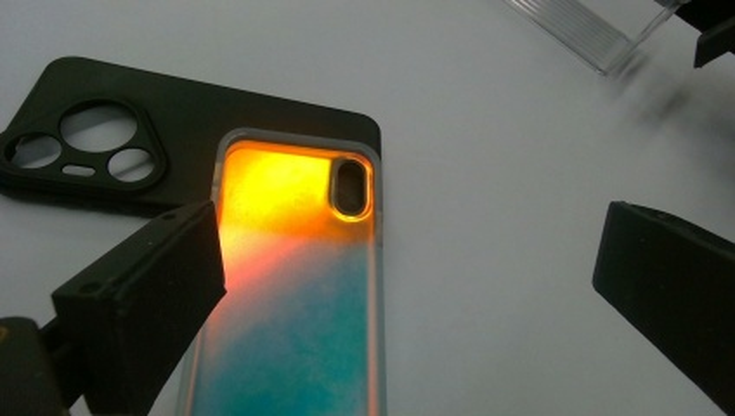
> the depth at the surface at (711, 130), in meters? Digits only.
0.340
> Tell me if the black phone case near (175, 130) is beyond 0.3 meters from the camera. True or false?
false
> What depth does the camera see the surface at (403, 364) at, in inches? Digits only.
6.5
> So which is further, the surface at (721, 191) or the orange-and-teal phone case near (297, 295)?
surface at (721, 191)
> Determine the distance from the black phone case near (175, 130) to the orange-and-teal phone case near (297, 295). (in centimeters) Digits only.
9.6
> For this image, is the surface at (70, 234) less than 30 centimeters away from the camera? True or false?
true
